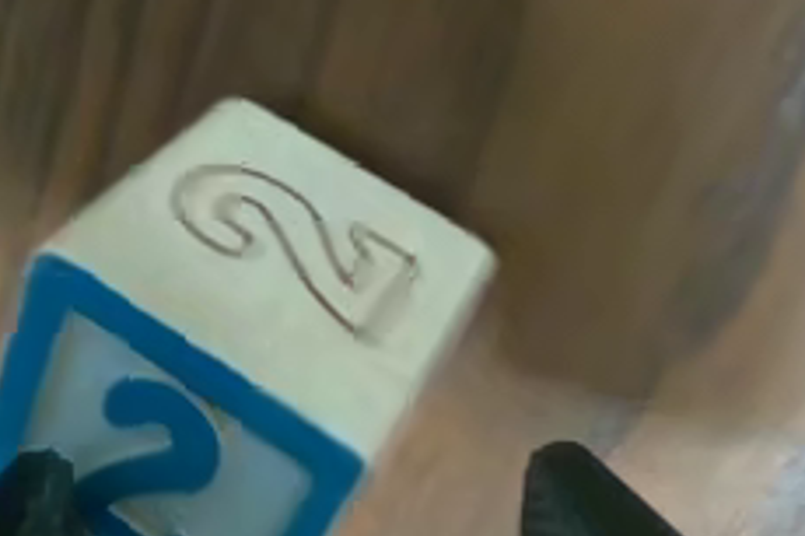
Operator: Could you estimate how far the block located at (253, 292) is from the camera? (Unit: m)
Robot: Seen from the camera, the block located at (253, 292) lies at a depth of 0.091 meters.
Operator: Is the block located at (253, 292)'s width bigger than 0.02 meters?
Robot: yes
